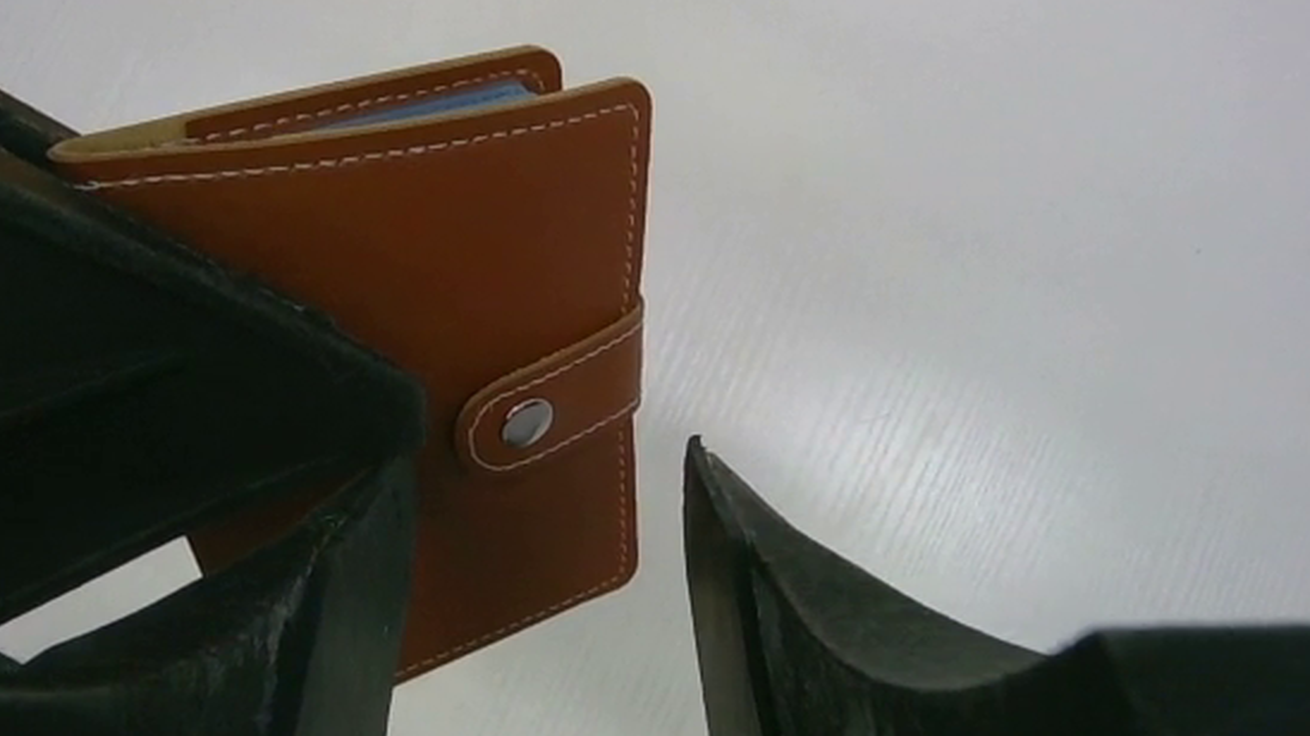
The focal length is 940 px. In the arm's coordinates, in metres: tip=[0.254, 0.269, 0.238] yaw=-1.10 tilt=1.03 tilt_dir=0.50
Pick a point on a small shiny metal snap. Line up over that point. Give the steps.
Small shiny metal snap: pixel (527, 421)
Where the gripper would land: (557, 480)
Error right in the picture ~ -0.004 m
Error up in the picture ~ 0.009 m
Picture right, in the arm's axes = (cos(yaw), sin(yaw)) = (cos(-1.10), sin(-1.10)) = (0.454, -0.891)
Picture up, in the arm's axes = (-sin(yaw), cos(yaw)) = (0.891, 0.454)
Move = error right * picture right + error up * picture up = -0.004 * (0.454, -0.891) + 0.009 * (0.891, 0.454) = (0.006, 0.008) m
Goal = tip + move = (0.254, 0.269) + (0.006, 0.008) = (0.260, 0.277) m
Distance to move = sqrt(0.006**2 + 0.008**2) = 0.010 m
Lined up before the move (within 0.02 m)? 0.010 < 0.02, so yes
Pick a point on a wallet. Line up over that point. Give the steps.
Wallet: pixel (453, 206)
Where the gripper would land: (557, 480)
Error right in the picture ~ -0.010 m
Error up in the picture ~ 0.037 m
Picture right, in the arm's axes = (cos(yaw), sin(yaw)) = (cos(-1.10), sin(-1.10)) = (0.454, -0.891)
Picture up, in the arm's axes = (-sin(yaw), cos(yaw)) = (0.891, 0.454)
Move = error right * picture right + error up * picture up = -0.010 * (0.454, -0.891) + 0.037 * (0.891, 0.454) = (0.028, 0.026) m
Goal = tip + move = (0.254, 0.269) + (0.028, 0.026) = (0.282, 0.295) m
Distance to move = sqrt(0.028**2 + 0.026**2) = 0.038 m
Lined up before the move (within 0.02 m)? 0.038 >= 0.02, so no
